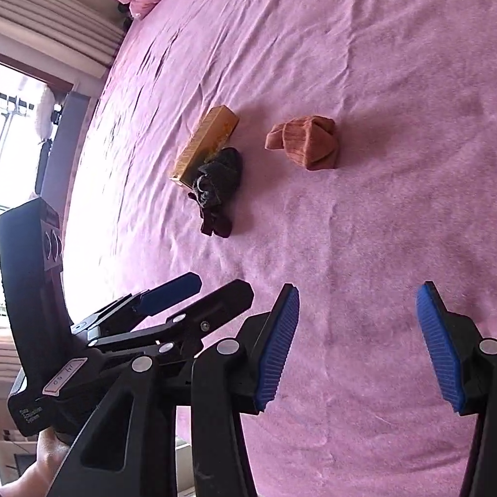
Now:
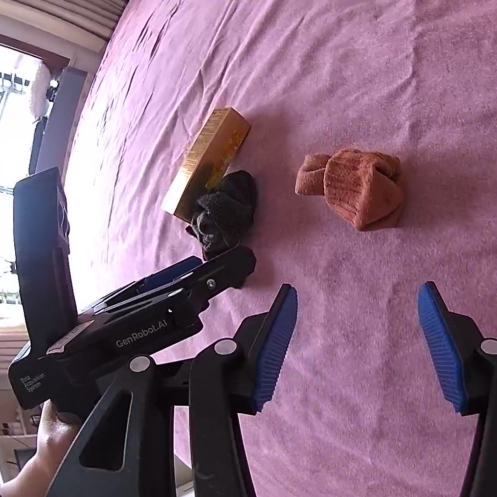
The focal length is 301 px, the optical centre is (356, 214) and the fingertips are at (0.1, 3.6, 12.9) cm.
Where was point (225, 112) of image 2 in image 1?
[219, 108]
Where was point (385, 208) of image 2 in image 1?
[324, 150]
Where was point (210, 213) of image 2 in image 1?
[206, 175]
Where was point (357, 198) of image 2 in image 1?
[303, 144]
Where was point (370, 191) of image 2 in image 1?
[310, 137]
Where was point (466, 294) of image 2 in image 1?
[384, 205]
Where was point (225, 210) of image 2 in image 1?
[218, 174]
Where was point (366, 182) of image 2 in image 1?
[308, 132]
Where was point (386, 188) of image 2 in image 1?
[324, 137]
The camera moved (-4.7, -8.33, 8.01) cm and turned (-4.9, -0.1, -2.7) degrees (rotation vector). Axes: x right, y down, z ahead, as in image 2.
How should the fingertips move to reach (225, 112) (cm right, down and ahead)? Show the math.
Match in image 1: (219, 108)
Lens distortion: too large to triangulate
Depth by eye ≈ 27.9 cm
Right of the camera ≈ -13.6 cm
Down from the camera ≈ -10.6 cm
Offset = (right, down, depth) − fingertips = (-13.6, -10.6, 27.9) − (0.1, 3.6, 12.9) = (-13.7, -14.2, 15.0) cm
Between the fingers? no
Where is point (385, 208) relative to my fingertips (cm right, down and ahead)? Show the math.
Match in image 1: (324, 150)
Lens distortion: small
Without the rotation = (324, 150) rotated by (4.9, 0.1, 2.7) degrees = (328, 121)
Disparity in y = 121 − 208 = -87 px
Pixels from centre = 121 − 214 = -93 px
Depth = (focal length × move down − pixels from centre × move ahead) / disparity = (301 × (-8.33) − (-93) × 8.01) / (-87) = (-2507.33 − (-744.93)) / (-87) = -1762.4 / (-87) = 20.3 cm
Right of the camera = (x − centre x) × depth / focal length = (385 − 356) × 20.3 / 301 = 2.0 cm
Down from the camera = (y − centre y) × depth / focal length = (208 − 214) × 20.3 / 301 = -0.4 cm
Offset = (right, down, depth) − fingertips = (2.0, -0.4, 20.3) − (0.1, 3.6, 12.9) = (1.9, -4.0, 7.4) cm
Between the fingers? no
